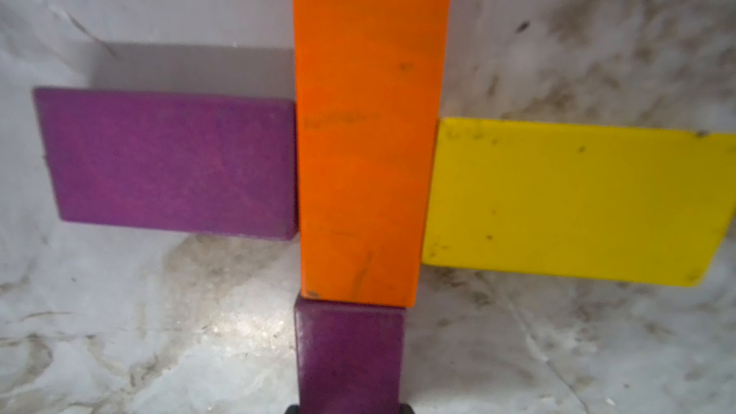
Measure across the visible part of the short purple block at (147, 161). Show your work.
Actual size ≈ 5.9 cm
Endpoints: (45, 156), (295, 170)
Size in pixels = sqrt((295 - 45)^2 + (170 - 156)^2) = 250 px
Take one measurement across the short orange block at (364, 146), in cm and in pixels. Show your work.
Actual size ≈ 2.8 cm
Endpoints: (298, 146), (434, 146)
Size in pixels = 434 - 298 = 136 px
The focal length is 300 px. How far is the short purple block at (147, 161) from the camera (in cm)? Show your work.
Depth = focal length * actual size / size in pixels = 300 * 5.9 / 250 = 7.1 cm
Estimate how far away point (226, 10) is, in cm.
6.8
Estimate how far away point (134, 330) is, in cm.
10.1
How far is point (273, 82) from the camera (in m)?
0.072
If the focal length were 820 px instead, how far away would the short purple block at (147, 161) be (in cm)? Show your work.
Depth = focal length * actual size / size in pixels = 820 * 5.9 / 250 = 19.4 cm
